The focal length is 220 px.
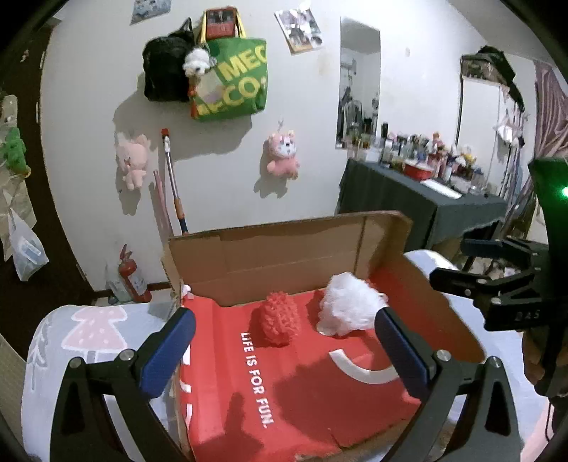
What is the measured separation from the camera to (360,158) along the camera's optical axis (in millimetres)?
1160

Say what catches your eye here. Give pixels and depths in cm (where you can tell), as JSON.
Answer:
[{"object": "open cardboard box", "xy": [284, 248], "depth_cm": 30.4}, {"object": "pink net ball", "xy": [279, 318]}]

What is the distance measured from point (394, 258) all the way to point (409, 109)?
1.395 meters

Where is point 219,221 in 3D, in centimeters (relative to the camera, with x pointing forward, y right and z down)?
(119.3, -36.7, -14.4)

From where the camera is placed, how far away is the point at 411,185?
841 mm

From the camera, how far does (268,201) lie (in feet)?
4.007

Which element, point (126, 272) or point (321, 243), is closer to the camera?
point (321, 243)

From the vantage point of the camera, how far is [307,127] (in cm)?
103.8

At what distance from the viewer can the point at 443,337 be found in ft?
0.792

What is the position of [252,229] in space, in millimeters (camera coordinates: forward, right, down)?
(274, -41, -22)

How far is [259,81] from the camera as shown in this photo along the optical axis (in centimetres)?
68.7

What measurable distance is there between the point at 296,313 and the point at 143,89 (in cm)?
114.1

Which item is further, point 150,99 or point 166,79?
point 150,99

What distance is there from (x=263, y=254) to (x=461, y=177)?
1.501 metres

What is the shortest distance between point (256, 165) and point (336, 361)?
1.031m

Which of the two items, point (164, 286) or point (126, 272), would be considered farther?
point (164, 286)

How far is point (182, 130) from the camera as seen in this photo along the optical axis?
2.808 ft

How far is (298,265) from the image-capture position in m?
0.328
